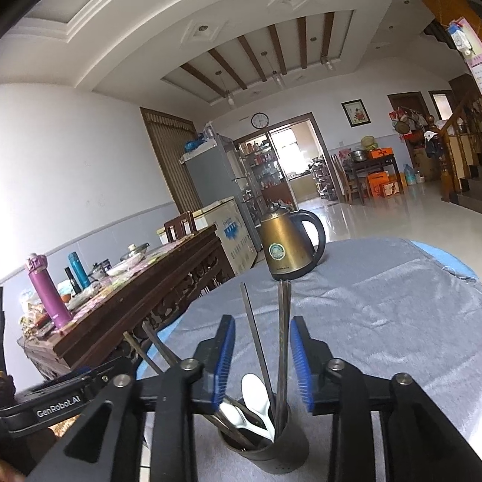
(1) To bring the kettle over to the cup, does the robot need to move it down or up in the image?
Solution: down
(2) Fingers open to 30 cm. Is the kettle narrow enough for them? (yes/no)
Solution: yes
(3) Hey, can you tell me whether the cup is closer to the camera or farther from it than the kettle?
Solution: closer
